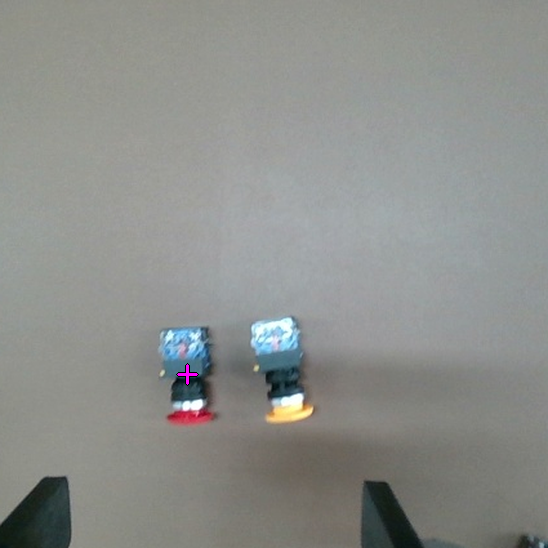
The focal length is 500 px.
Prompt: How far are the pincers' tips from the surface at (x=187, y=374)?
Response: 9.4 inches.

